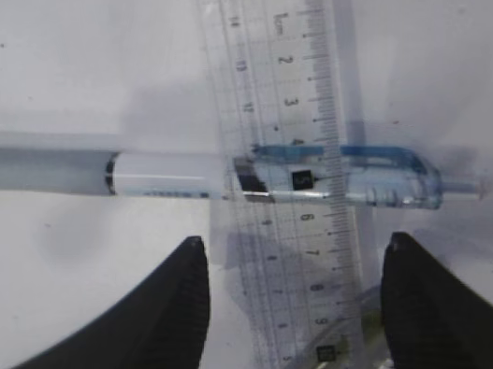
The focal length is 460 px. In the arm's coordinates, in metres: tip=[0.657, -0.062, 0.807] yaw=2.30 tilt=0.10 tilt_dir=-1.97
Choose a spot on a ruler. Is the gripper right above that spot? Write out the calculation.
Ruler: pixel (282, 160)
Going straight down, the gripper lands at: (293, 239)
Offset right in the picture: about -0.003 m
Offset up in the picture: about 0.023 m
Picture right, in the arm's axes = (cos(yaw), sin(yaw)) = (cos(2.30), sin(2.30)) = (-0.666, 0.746)
Picture up, in the arm's axes = (-sin(yaw), cos(yaw)) = (-0.746, -0.666)
Move = offset right * picture right + offset up * picture up = -0.003 * (-0.666, 0.746) + 0.023 * (-0.746, -0.666) = (-0.015, -0.018) m
Goal = tip + move = (0.657, -0.062) + (-0.015, -0.018) = (0.642, -0.080) m
Length of the move = sqrt((-0.015)^2 + (-0.018)^2) = 0.023 m
Lined up (within 0.02 m)? 0.023 >= 0.02, so no
